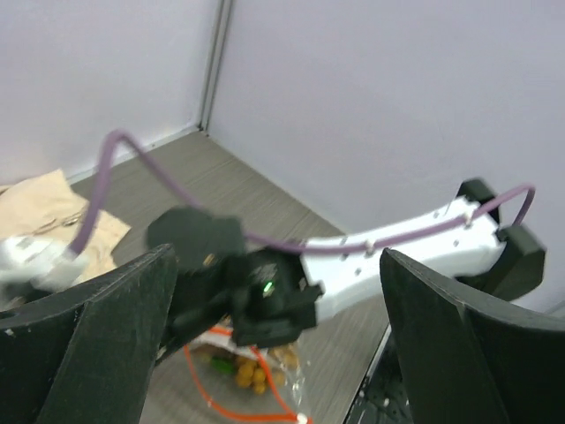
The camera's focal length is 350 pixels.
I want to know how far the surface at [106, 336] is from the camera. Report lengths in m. 0.089 metres
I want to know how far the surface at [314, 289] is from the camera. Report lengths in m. 0.292 metres
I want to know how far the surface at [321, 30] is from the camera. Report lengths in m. 0.742 metres
